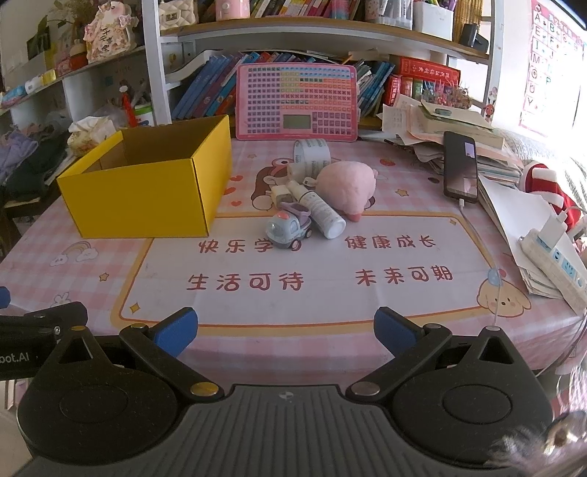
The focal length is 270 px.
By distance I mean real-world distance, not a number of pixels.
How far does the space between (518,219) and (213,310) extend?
53.9cm

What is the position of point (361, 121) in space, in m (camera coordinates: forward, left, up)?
(0.694, -0.216, 0.346)

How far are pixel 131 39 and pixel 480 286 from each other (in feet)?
3.129

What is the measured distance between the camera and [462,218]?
406 mm

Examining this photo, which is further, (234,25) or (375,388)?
(234,25)

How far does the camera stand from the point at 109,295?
0.944 feet

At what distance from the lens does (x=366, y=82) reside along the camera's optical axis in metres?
0.655

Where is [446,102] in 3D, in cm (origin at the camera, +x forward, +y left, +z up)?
(61.8, -47.1, 41.4)

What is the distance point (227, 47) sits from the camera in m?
0.736

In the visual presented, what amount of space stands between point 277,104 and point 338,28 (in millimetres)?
289

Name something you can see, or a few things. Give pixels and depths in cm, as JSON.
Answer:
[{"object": "open yellow cardboard box", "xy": [147, 194], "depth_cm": 32.3}]

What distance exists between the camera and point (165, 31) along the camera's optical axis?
0.501 meters

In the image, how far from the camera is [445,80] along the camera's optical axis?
62.2 centimetres

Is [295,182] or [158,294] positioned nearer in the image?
[158,294]

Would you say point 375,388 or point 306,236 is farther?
point 306,236

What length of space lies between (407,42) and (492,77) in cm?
27.3

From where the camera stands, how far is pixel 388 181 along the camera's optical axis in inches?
19.63

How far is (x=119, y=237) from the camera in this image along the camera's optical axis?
37.1cm
